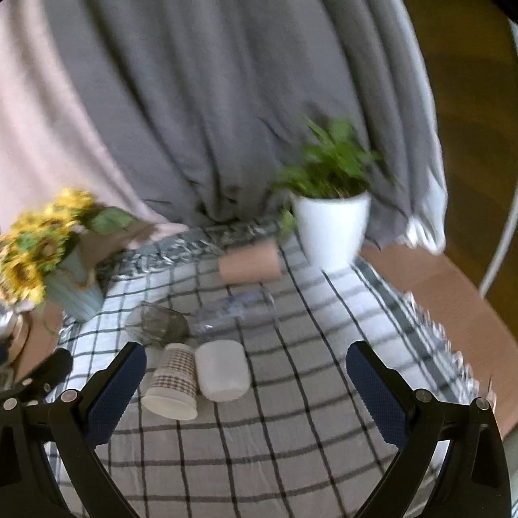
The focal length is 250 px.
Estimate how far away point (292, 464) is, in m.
0.218
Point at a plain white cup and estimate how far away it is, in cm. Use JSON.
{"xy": [223, 371], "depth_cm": 27.7}
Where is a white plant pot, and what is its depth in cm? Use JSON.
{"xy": [330, 229], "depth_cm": 37.8}
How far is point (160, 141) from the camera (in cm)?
40.1
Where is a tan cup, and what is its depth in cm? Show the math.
Position in the image: (250, 263)
Edge pixels: (219, 272), (279, 257)
Apparent size = sqrt((279 - 219)**2 + (272 - 257)**2) = 62 px
Physical size ~ 11.1 cm
Depth = focal length * physical size / apparent size = 250 * 11.1 / 62 = 44.8 cm
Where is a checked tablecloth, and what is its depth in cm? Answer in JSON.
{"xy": [282, 458], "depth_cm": 22.5}
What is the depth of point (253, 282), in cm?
45.2
